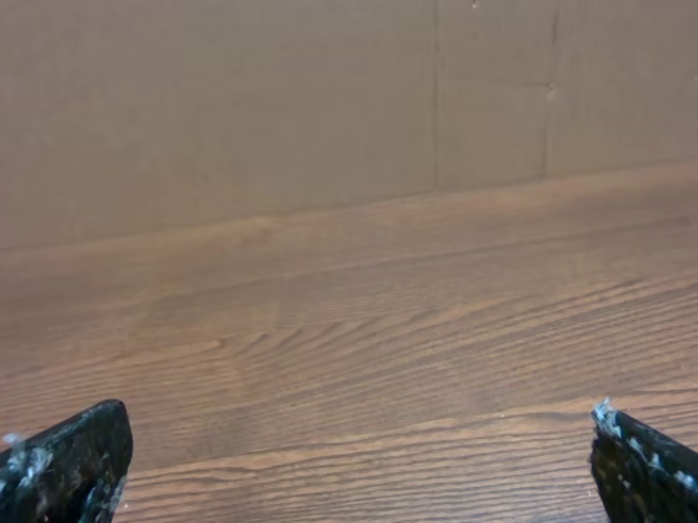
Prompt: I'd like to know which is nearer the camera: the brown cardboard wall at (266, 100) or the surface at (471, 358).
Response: the surface at (471, 358)

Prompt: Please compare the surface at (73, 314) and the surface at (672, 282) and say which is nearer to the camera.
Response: the surface at (672, 282)

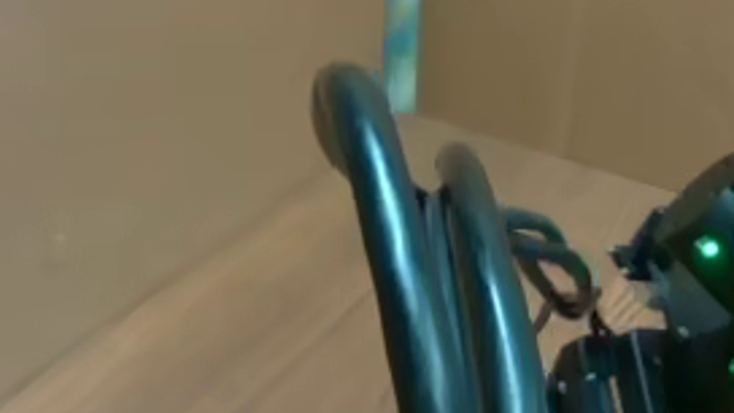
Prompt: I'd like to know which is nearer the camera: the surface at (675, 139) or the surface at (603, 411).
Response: the surface at (603, 411)

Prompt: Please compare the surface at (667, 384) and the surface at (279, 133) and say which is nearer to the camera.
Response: the surface at (667, 384)

